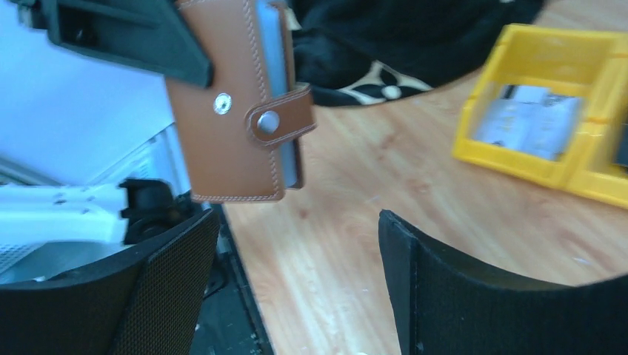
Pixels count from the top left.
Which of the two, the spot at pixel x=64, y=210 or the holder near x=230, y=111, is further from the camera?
spot at pixel x=64, y=210

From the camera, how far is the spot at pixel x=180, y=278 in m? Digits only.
0.107

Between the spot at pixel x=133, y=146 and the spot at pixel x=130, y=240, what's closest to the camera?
spot at pixel x=130, y=240

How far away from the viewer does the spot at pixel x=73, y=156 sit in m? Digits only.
0.655

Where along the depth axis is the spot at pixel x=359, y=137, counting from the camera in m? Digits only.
0.504

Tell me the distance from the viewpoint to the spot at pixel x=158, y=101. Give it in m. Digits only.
0.660

